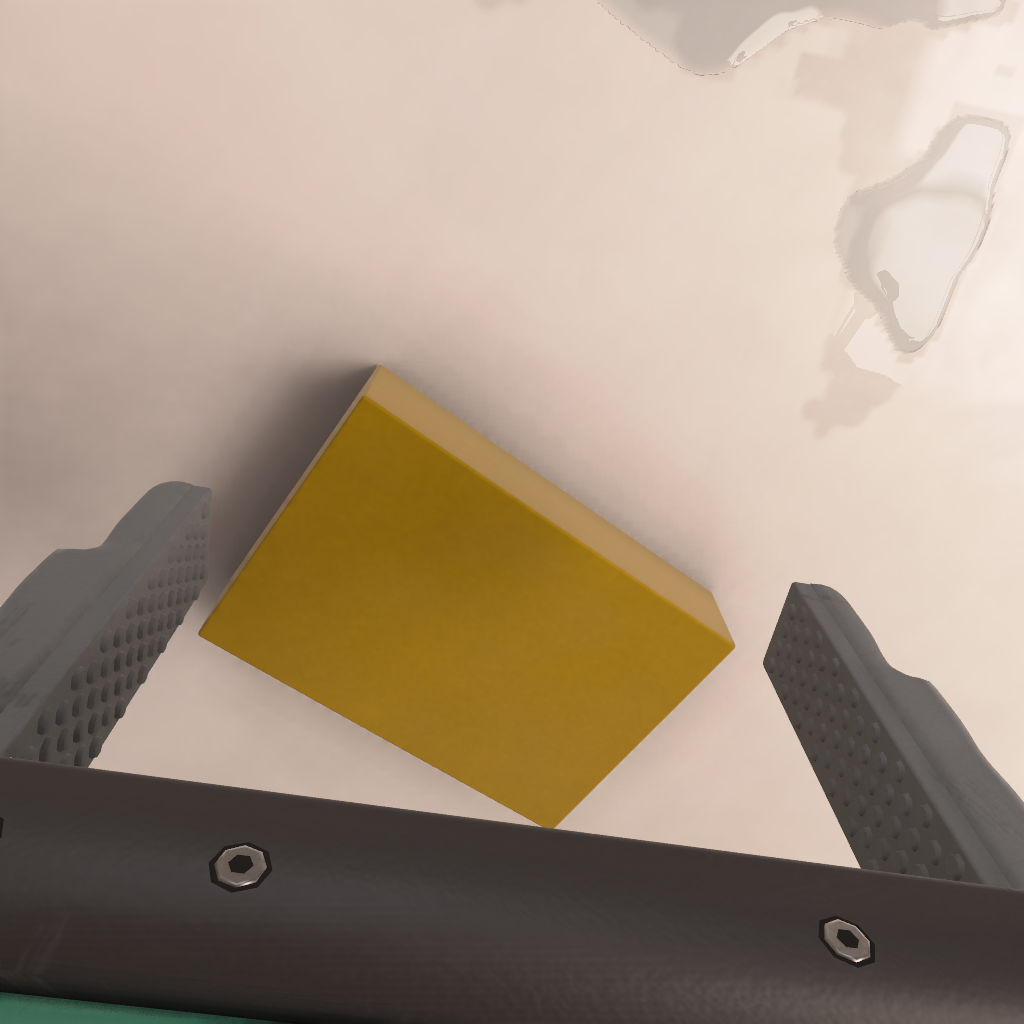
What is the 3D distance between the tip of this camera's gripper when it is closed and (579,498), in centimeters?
10.3

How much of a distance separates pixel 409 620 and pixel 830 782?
13.5 centimetres

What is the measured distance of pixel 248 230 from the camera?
0.751 ft

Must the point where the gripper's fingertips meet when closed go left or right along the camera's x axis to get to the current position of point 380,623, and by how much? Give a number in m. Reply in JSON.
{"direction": "left", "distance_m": 0.036}

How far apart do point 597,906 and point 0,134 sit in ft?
0.79

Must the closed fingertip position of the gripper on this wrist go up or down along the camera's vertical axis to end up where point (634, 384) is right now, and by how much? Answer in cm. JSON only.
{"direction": "up", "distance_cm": 5.0}

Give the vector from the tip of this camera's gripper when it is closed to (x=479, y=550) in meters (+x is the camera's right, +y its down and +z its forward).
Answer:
(-0.007, -0.002, 0.070)

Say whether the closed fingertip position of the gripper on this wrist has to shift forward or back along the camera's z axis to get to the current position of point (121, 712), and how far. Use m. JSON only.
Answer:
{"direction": "back", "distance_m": 0.041}

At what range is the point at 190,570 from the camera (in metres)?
0.15

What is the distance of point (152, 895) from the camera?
0.06 metres

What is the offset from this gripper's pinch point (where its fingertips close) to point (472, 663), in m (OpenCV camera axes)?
(-0.010, 0.032, 0.086)

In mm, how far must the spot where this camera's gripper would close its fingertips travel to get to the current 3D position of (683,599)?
103

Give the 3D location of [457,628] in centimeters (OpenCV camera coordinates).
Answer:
(-1.6, 3.4, 24.5)

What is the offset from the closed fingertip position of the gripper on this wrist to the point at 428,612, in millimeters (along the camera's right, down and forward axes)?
(-22, 16, 78)

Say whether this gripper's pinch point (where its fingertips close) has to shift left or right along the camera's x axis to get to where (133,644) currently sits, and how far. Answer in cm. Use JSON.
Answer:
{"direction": "left", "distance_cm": 5.4}

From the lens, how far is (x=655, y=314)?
0.786ft

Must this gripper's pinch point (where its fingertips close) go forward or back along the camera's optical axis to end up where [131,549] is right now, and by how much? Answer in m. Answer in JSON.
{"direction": "back", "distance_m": 0.035}

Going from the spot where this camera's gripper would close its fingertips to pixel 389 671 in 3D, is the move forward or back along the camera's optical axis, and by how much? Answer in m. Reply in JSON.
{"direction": "forward", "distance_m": 0.087}

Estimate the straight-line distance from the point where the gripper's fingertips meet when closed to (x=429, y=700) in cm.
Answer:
10.4

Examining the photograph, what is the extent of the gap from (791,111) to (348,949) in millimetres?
223
